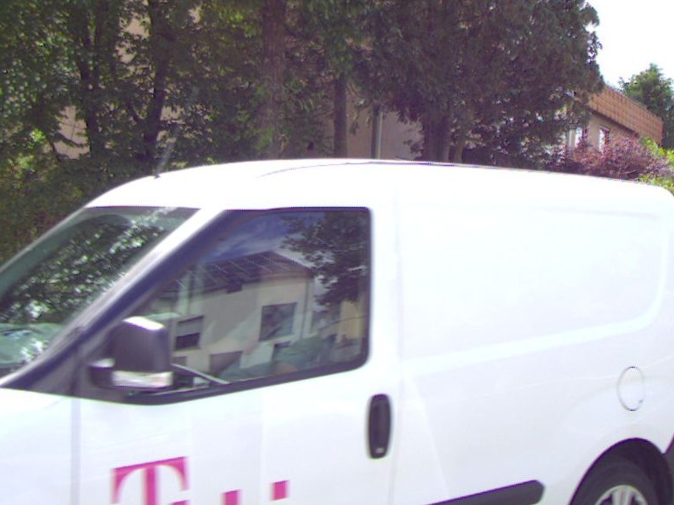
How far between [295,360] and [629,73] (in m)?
40.5

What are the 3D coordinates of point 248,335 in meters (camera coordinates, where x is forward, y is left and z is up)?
(2.83, 0.30, -0.27)

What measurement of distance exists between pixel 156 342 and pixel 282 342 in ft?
2.25

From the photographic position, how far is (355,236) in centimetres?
314

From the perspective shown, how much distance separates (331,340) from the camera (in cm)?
276

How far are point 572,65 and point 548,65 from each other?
64cm

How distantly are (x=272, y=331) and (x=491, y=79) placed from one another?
1089 cm

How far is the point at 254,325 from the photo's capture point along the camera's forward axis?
2872 mm

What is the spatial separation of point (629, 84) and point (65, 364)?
132 ft

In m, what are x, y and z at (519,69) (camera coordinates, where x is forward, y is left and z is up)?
(13.97, -2.95, 2.85)

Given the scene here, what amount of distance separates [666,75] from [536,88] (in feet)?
95.6

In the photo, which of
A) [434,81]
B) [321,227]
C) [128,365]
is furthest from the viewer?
[434,81]

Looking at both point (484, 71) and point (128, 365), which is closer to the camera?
point (128, 365)

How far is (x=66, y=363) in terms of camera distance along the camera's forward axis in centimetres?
300

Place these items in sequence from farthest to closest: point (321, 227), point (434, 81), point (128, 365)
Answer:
1. point (434, 81)
2. point (321, 227)
3. point (128, 365)

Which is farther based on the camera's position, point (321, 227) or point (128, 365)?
point (321, 227)

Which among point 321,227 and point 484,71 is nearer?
point 321,227

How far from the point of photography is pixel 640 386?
369cm

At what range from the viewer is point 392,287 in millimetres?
3684

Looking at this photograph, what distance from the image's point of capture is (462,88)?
13518mm

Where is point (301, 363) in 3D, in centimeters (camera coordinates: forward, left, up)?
(279, 12, -34)

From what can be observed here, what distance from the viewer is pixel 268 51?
870cm

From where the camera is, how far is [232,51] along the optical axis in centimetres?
1242
